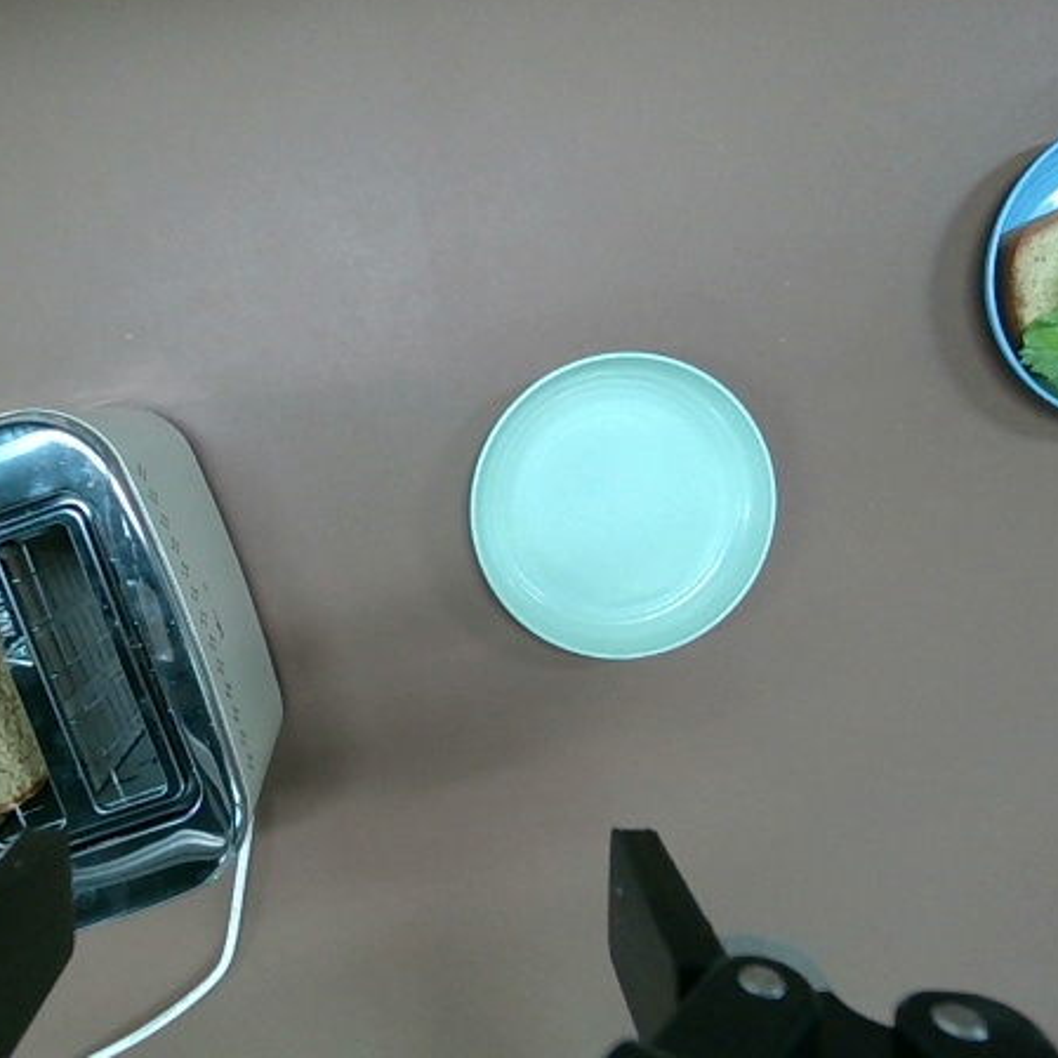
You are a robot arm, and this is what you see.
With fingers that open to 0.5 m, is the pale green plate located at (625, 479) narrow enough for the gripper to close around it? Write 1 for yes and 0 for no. 1
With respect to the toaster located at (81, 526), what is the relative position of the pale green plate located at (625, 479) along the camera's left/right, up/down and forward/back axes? 0.295 m right, 0.026 m up, 0.181 m forward
